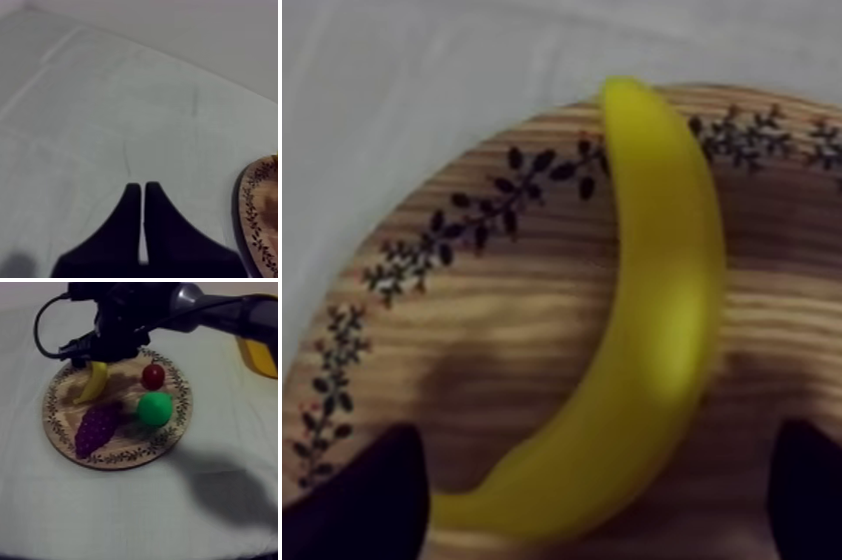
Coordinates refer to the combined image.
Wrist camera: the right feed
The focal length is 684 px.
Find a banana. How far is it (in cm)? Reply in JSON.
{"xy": [659, 289], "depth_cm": 18.4}
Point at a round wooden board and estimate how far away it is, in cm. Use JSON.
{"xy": [841, 289], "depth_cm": 20.2}
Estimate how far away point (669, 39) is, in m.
0.22
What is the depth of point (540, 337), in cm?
21.6
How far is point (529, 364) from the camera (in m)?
0.22
